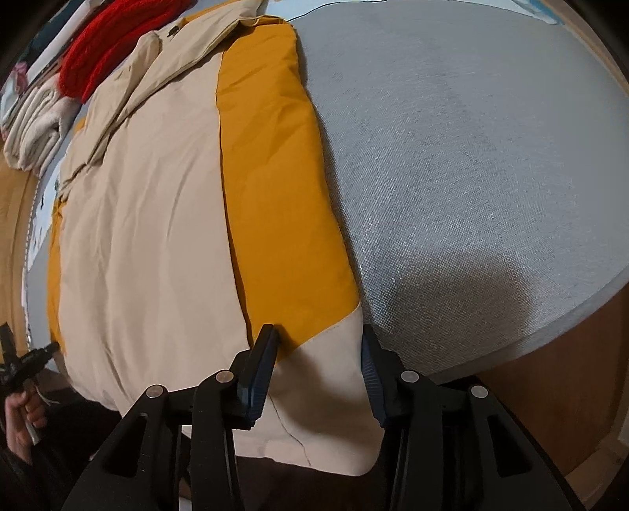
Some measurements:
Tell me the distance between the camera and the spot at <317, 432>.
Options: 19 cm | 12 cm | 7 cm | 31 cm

12 cm

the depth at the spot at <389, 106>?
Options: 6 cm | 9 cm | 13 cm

13 cm

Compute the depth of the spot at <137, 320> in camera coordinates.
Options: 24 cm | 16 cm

16 cm

